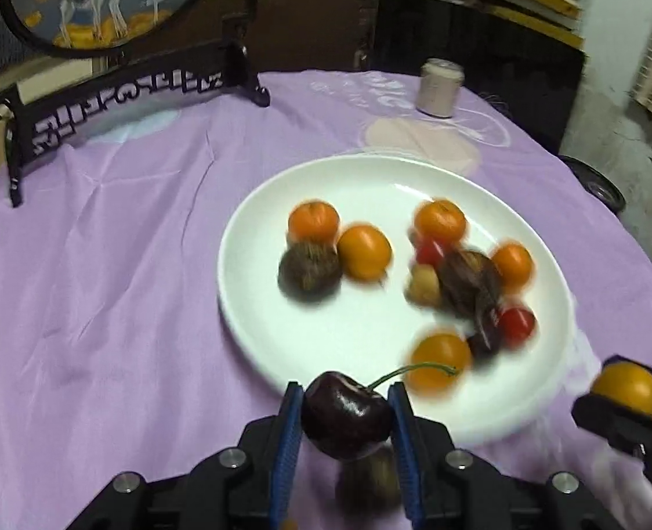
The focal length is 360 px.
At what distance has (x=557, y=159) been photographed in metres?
0.453

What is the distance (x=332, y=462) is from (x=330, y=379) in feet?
0.290

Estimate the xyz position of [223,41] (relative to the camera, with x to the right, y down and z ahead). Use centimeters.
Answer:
(-15.5, -33.7, 44.4)

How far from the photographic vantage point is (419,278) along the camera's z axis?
0.756 ft

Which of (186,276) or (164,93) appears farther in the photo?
(164,93)

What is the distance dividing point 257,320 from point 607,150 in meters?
1.704

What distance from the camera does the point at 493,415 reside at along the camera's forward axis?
164 mm

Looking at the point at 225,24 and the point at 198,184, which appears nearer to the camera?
the point at 198,184

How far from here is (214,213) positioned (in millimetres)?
295

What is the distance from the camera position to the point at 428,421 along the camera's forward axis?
0.311 feet

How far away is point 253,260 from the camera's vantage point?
0.788 ft

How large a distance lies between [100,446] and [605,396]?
0.255 metres

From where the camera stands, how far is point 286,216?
0.909ft

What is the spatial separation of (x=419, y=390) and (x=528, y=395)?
6.7 centimetres

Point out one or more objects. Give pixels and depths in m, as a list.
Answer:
- purple cloth [72,310]: 0.212 m
- dark cherry [347,423]: 0.099 m
- white plate [373,188]: 0.317 m

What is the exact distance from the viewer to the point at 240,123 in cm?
43.4

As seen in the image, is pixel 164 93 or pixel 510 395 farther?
pixel 164 93

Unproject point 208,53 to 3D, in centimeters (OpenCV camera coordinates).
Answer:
(-17.6, -31.7, 44.4)
